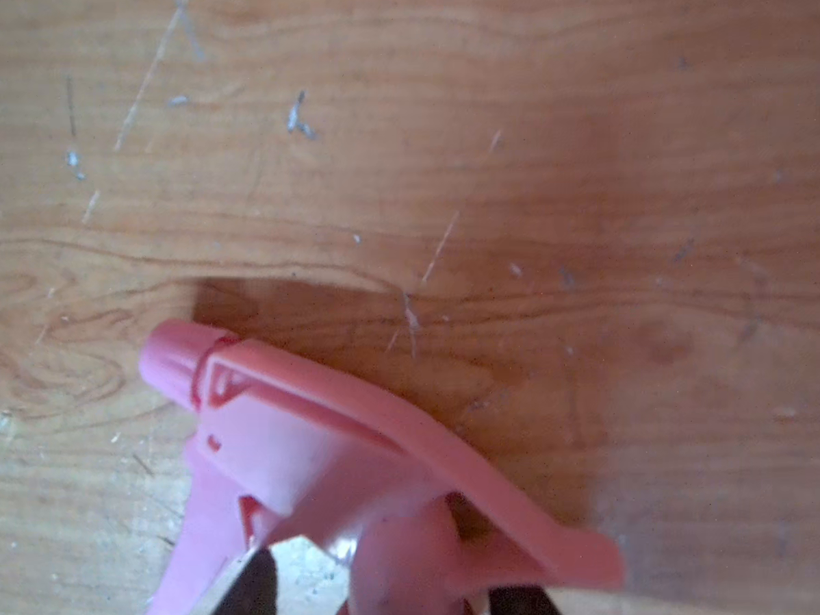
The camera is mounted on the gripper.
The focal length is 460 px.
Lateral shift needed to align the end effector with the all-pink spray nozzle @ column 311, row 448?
Left by 0.014 meters.
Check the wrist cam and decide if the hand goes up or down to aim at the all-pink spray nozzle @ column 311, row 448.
Up.
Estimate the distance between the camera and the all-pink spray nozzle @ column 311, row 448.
0.081 meters.
